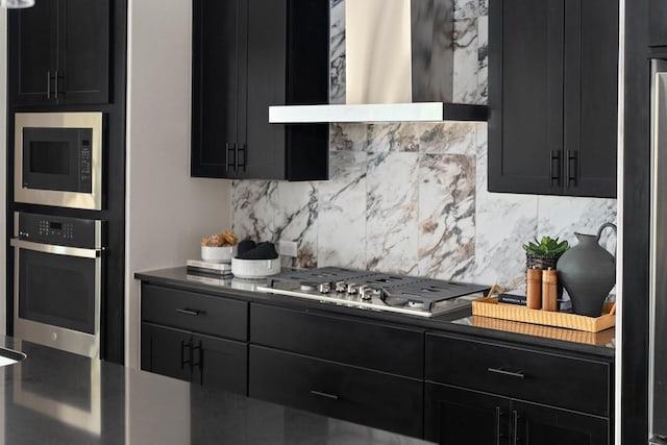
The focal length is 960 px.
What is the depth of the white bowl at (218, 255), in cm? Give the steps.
Endpoints: (200, 254), (235, 254)
Physical size ≈ 16.3 cm
Apparent size = 235 - 200 = 35 px
Distance from the camera = focal length * physical size / apparent size = 960 * 16.3 / 35 = 447.1 cm
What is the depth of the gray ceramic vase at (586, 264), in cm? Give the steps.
Endpoints: (601, 225), (600, 316)
Physical size ≈ 30.7 cm
Apparent size = sqrt((601 - 600)^2 + (316 - 225)^2) = 91 px
Distance from the camera = focal length * physical size / apparent size = 960 * 30.7 / 91 = 323.9 cm
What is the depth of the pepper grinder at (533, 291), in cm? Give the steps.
Endpoints: (534, 268), (533, 309)
Physical size ≈ 14.3 cm
Apparent size = sqrt((534 - 533)^2 + (309 - 268)^2) = 41 px
Distance from the camera = focal length * physical size / apparent size = 960 * 14.3 / 41 = 334.8 cm
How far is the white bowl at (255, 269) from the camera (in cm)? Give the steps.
Endpoints: (230, 268), (280, 268)
Physical size ≈ 22.4 cm
Apparent size = 280 - 230 = 50 px
Distance from the camera = focal length * physical size / apparent size = 960 * 22.4 / 50 = 430.1 cm
